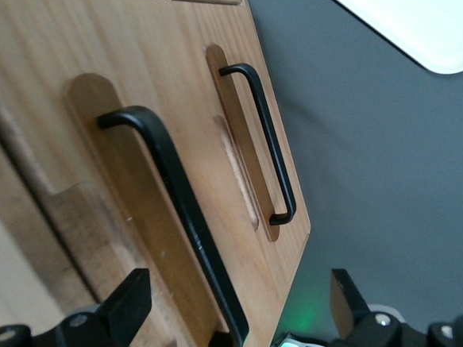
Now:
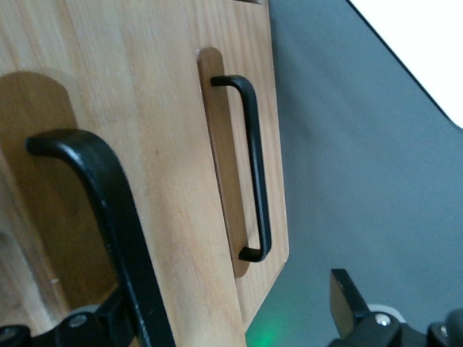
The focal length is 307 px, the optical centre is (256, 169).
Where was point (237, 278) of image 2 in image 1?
[271, 242]
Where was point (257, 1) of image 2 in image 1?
[240, 4]
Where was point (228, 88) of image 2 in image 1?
[233, 76]
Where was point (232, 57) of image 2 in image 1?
[230, 52]
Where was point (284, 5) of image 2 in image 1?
[263, 3]
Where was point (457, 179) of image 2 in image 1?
[443, 119]
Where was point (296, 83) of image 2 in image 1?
[287, 68]
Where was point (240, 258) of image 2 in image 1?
[271, 223]
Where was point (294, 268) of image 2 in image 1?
[318, 239]
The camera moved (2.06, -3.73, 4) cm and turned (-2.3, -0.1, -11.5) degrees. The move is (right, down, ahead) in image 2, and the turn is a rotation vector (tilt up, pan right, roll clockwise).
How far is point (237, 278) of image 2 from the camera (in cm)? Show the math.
Same point in image 1: (271, 242)
Lens distortion: small
With the camera's turn undone = (271, 242) rotated by (2.3, 0.1, 11.5) degrees = (258, 231)
Disparity in y = 231 − 278 = -47 px
Pixels from centre = 231 − 169 = 62 px
Depth = (focal length × move down − pixels from centre × move ahead) ÷ disparity = (307 × (-3.73) − 62 × 4) ÷ (-47) = (-1145.11 − 248) ÷ (-47) = -1393.11 ÷ (-47) = 29.6 cm
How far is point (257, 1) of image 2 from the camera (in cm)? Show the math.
Same point in image 1: (240, 4)
Lens distortion: small
With the camera's turn undone = (240, 4) rotated by (2.3, 0.1, 11.5) degrees = (275, -12)
Disparity in x = 275 − 257 = 18 px
Pixels from centre = 275 − 256 = 19 px
Depth = (focal length × move right − pixels from centre × move ahead) ÷ disparity = (307 × 2.06 − 19 × 4) ÷ 18 = (632.42 − 76) ÷ 18 = 556.42 ÷ 18 = 30.9 cm
